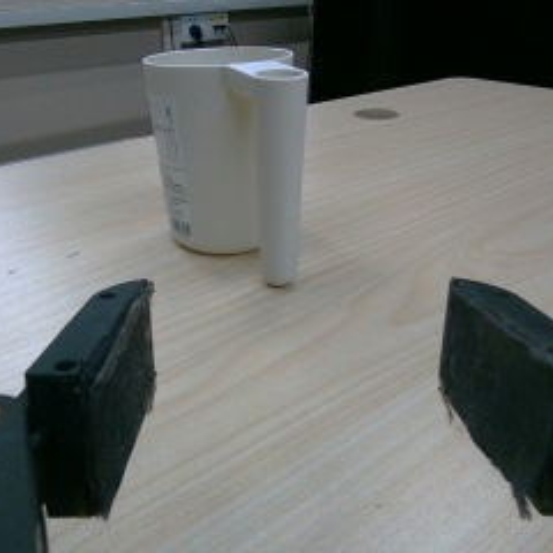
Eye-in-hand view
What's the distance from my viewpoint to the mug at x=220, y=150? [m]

0.236 meters or so.

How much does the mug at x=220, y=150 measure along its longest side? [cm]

About 11.7 centimeters, I think.

